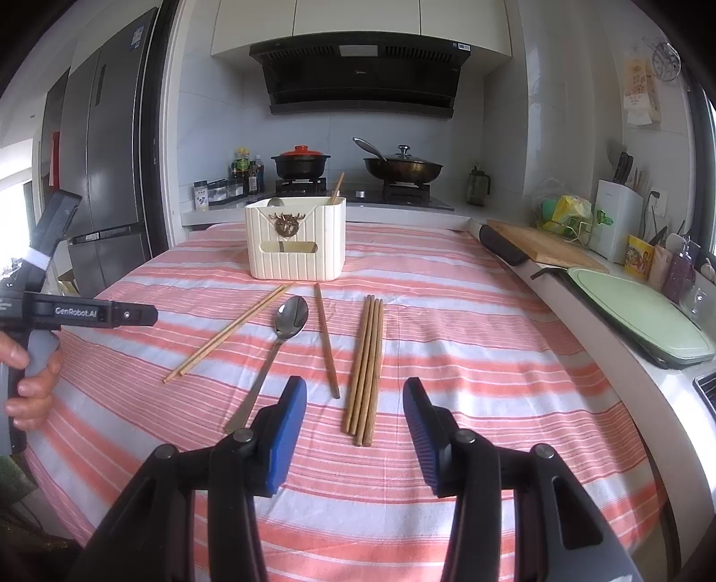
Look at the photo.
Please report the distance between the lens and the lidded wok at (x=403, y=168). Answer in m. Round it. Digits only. 0.90
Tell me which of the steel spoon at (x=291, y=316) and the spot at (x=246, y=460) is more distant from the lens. steel spoon at (x=291, y=316)
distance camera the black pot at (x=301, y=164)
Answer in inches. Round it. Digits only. 38
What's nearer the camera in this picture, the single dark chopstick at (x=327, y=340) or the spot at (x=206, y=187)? single dark chopstick at (x=327, y=340)
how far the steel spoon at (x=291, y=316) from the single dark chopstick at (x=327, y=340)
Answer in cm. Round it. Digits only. 6
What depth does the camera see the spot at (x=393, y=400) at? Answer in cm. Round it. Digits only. 24
